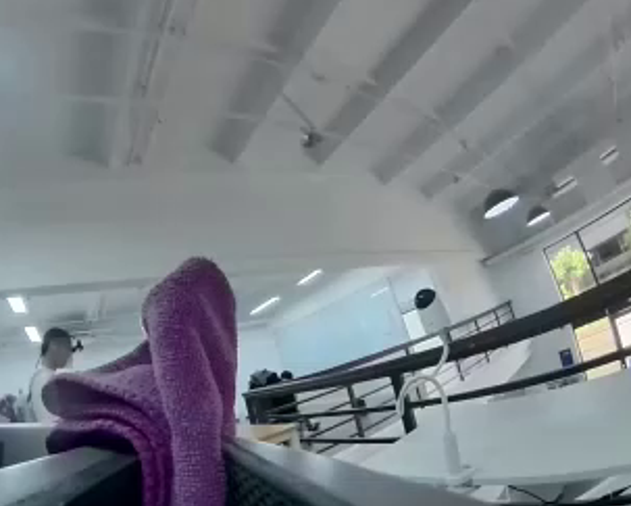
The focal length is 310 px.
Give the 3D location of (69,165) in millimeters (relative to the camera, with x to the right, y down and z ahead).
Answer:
(-2379, -988, 2495)

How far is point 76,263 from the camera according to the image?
2.288 metres

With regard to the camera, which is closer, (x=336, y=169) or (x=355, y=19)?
(x=355, y=19)

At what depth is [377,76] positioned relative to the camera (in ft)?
13.148

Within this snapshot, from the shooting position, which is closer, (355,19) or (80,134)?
(80,134)

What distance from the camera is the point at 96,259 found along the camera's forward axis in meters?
2.434

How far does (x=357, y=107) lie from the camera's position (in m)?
4.302

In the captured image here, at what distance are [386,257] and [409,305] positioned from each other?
2061 mm

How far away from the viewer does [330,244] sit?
4.676 m

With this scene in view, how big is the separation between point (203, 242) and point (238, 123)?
1444 millimetres

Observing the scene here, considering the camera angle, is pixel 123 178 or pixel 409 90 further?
pixel 409 90

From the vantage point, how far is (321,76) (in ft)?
9.707

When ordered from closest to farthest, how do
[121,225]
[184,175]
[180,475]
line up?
1. [180,475]
2. [121,225]
3. [184,175]

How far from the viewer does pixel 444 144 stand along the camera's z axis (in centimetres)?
565.9

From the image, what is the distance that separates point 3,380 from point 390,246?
8349mm

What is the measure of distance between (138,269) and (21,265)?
3.695 feet

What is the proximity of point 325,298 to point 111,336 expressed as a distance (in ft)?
16.034

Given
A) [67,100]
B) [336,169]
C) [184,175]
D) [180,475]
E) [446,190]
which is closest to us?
[180,475]

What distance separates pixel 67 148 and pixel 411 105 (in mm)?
4521

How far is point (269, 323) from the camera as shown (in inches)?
283.76

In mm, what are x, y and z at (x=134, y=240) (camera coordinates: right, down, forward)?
(-1744, -158, 2751)

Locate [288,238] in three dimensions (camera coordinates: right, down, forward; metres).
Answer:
(-0.341, -0.191, 4.178)

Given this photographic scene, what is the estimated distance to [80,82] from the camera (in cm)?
196.7
